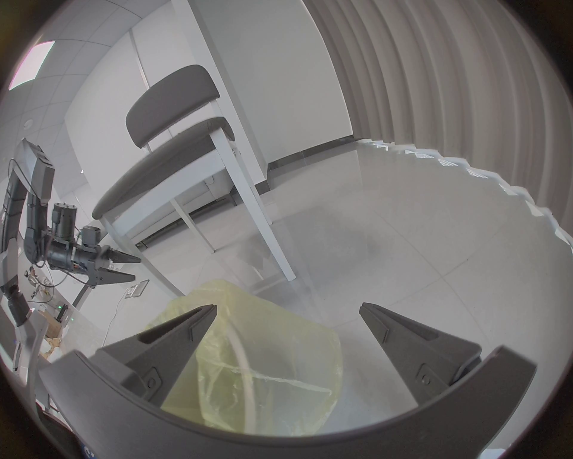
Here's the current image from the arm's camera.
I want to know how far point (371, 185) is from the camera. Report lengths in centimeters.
72.1 centimeters from the camera.
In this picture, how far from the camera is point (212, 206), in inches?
It's roughly 55.5 inches from the lens.
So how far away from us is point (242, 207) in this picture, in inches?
It's 43.6 inches away.
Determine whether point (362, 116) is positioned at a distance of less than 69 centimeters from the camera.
no
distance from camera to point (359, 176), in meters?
About 0.847 meters.
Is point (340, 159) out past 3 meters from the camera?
no
